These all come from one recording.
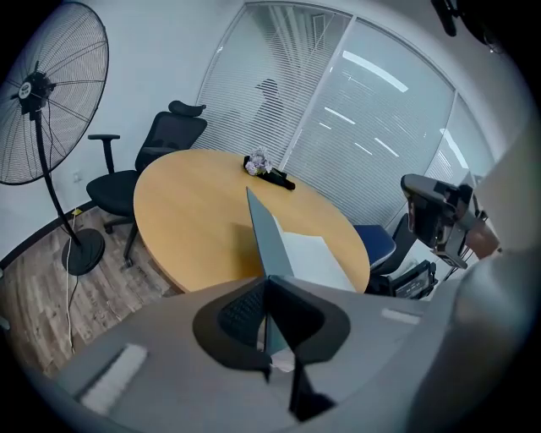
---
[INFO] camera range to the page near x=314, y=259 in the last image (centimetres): 28
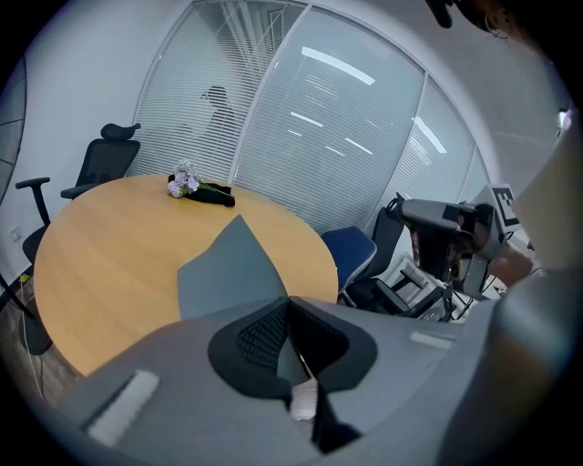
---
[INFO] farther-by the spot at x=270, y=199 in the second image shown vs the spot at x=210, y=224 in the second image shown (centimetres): 57
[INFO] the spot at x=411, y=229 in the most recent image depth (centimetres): 16
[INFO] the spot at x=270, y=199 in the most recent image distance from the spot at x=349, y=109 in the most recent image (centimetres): 85
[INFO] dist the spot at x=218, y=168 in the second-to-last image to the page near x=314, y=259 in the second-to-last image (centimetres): 49
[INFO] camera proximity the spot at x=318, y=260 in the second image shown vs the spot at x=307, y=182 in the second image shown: spot at x=318, y=260 in the second image shown
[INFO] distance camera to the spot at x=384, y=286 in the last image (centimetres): 65
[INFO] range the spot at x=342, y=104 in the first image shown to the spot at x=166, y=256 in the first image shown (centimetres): 123
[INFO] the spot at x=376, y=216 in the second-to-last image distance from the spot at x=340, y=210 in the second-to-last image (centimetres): 35
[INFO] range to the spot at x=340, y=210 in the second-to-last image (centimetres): 100
